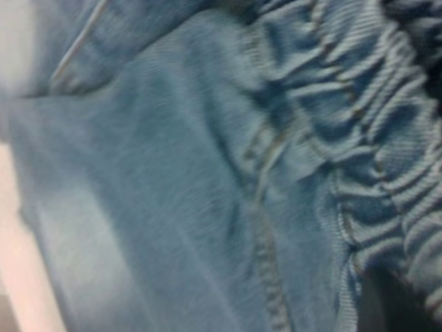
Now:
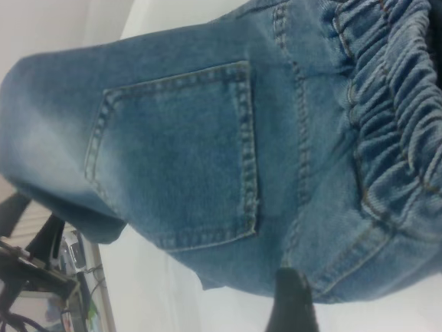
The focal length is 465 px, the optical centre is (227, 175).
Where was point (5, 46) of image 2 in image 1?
out of view
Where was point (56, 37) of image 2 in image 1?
out of view
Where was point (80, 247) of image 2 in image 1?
out of view
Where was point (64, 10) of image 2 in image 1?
out of view
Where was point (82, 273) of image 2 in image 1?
out of view
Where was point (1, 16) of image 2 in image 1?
out of view
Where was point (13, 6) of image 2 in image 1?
out of view
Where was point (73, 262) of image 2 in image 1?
out of view
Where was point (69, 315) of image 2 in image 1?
out of view
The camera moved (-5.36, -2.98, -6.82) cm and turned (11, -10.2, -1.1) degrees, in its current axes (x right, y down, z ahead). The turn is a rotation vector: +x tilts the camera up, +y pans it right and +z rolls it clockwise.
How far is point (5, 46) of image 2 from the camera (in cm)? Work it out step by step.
In image 1: out of view, so can't triangulate
Depth by eye ≈ 68.5 cm
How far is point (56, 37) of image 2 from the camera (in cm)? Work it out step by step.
In image 1: out of view, so can't triangulate
Depth by eye ≈ 70.2 cm
